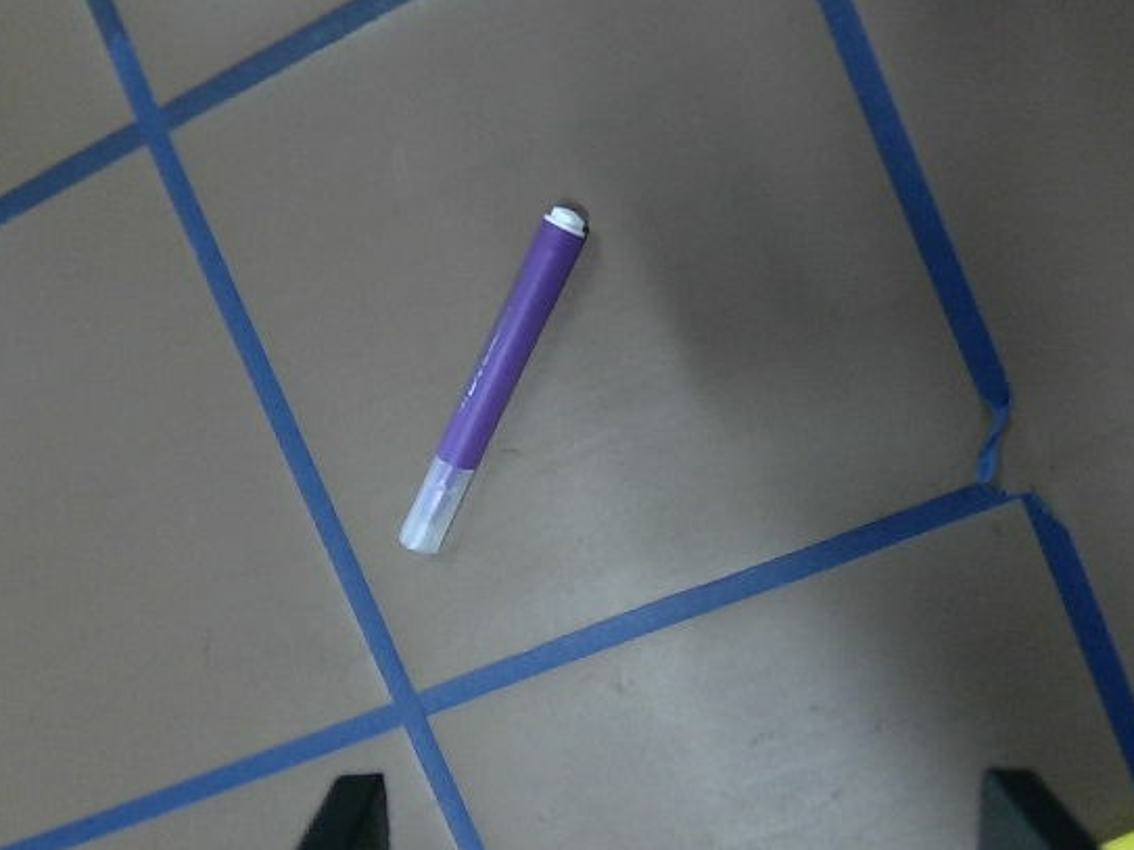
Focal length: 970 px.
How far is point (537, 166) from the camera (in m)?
0.337
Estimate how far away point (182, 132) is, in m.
0.358
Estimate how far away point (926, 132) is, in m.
0.314
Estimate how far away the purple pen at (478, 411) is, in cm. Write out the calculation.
Real span ≈ 13.6 cm
Opposite edges: (414, 551), (572, 212)
Apparent span = √((572 − 414)² + (551 − 212)²) = 374 px
Distance = focal length × real span ÷ apparent span = 970 × 13.6 ÷ 374 = 35.3 cm
